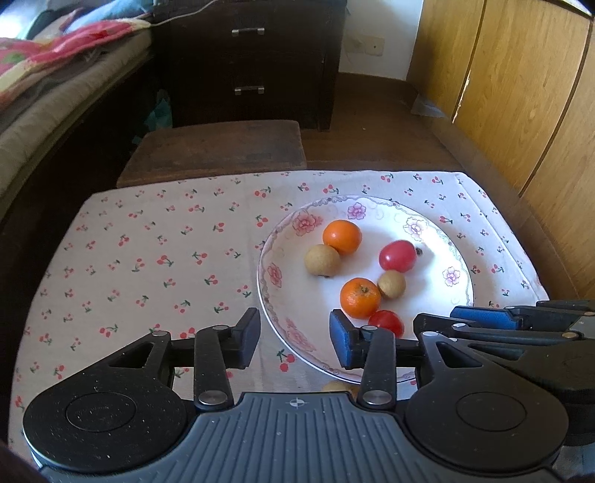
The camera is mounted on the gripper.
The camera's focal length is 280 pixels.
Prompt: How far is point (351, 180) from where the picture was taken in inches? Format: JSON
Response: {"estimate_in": 13.3}

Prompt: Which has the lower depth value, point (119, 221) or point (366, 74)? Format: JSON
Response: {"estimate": "point (119, 221)"}

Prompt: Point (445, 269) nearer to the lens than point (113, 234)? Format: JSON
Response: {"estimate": true}

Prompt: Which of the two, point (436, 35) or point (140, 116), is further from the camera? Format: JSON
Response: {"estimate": "point (436, 35)"}

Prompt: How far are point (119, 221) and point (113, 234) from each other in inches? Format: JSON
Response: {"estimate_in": 0.8}

